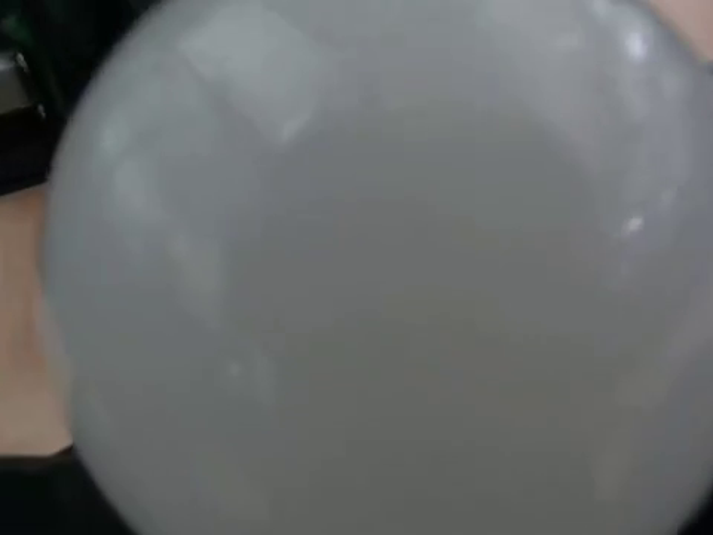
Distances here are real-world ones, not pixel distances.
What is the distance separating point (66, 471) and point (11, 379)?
24.1cm

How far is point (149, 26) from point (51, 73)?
0.81 inches

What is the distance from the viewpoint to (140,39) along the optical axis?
0.288 ft

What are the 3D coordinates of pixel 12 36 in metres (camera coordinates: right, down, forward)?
(-0.064, -0.043, 0.084)

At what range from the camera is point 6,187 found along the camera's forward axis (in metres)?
0.38

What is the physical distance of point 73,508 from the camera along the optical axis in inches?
1.48

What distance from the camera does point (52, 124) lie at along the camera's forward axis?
9.6 centimetres

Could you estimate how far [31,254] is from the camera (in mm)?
310

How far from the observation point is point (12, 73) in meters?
0.09

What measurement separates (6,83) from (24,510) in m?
0.09

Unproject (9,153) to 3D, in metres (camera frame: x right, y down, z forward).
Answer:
(-0.078, -0.025, 0.101)

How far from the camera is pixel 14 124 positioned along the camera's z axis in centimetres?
9.7

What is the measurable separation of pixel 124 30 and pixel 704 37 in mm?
592

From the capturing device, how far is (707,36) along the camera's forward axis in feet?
1.65

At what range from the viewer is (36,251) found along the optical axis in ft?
1.03

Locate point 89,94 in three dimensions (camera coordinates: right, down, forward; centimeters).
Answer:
(-5.3, -3.4, 9.1)
